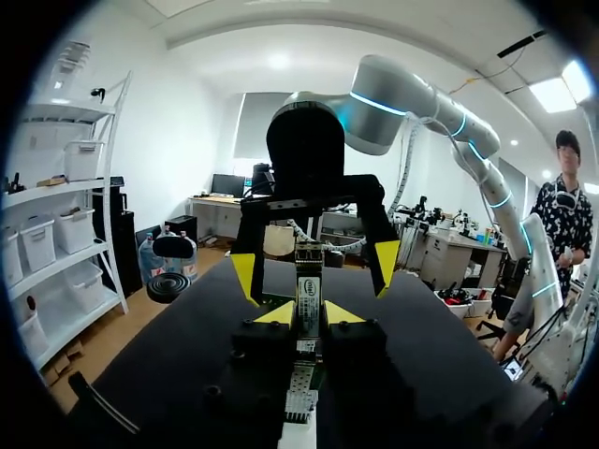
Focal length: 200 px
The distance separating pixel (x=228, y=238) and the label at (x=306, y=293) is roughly 3.34 m.
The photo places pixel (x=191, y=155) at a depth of 2.28 m.
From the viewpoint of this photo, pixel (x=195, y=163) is 2.41 m away.
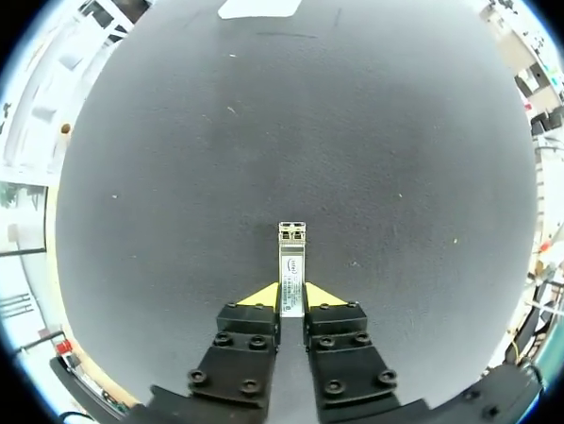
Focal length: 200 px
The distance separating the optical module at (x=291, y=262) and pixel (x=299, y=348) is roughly 0.07 m.
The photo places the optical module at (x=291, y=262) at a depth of 0.11 m.
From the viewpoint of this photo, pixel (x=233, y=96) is 0.12 m away.
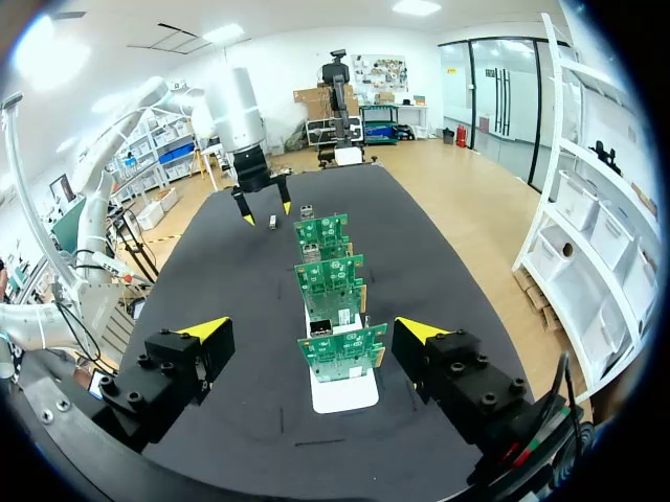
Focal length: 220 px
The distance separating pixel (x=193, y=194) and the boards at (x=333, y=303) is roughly 3.59 m.
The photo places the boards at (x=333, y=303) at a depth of 0.24 m.
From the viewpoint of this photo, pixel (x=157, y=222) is 2.52 m away.
